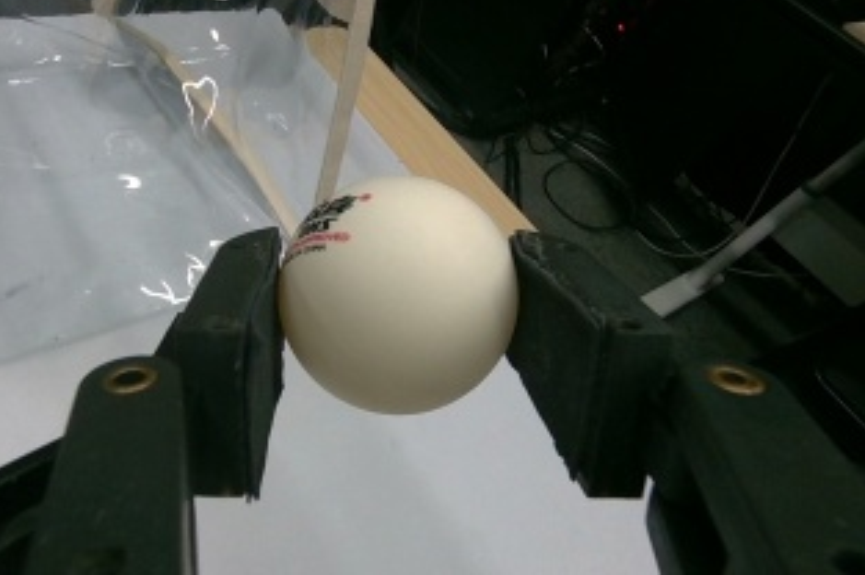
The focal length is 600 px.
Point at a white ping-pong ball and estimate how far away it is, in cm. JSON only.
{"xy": [399, 291], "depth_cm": 8.6}
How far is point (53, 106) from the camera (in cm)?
38.1
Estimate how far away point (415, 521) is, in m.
0.29
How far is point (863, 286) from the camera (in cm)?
126.0
